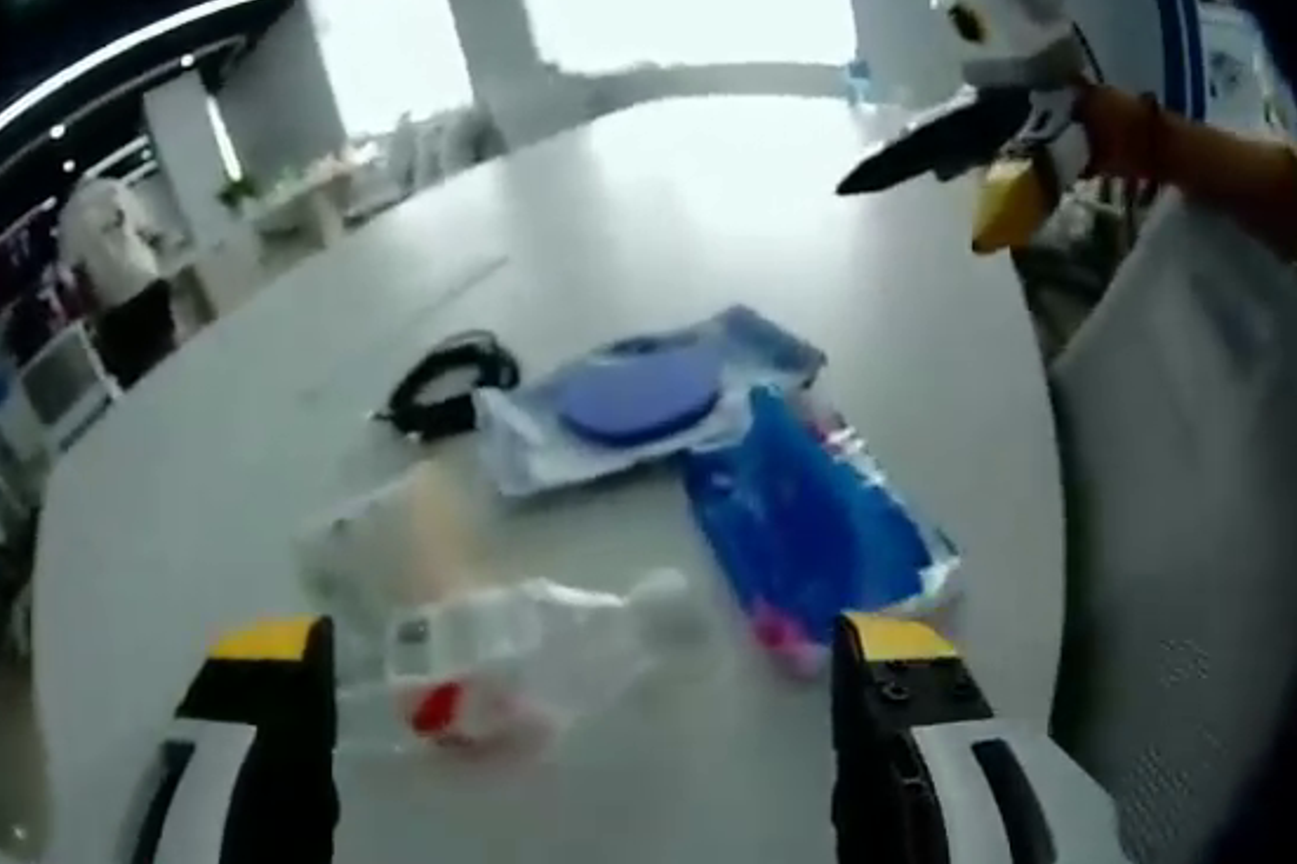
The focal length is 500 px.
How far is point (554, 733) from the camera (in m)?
0.17
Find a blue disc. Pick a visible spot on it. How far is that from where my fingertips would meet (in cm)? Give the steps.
Where the fingertips would meet: pixel (569, 603), depth: about 12.4 cm
Blue disc: pixel (634, 394), depth: about 31.0 cm
Forward = object depth - fingertip depth = 31.0 - 12.4 = 18.6 cm
Right of the fingertips: about 3.7 cm
Down from the fingertips: about -6.0 cm
Distance = sqrt(forward^2 + right^2 + down^2) = sqrt(18.6^2 + 3.7^2 + (-6.0)^2) = 19.9 cm
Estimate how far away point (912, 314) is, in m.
0.33
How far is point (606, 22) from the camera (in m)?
2.03
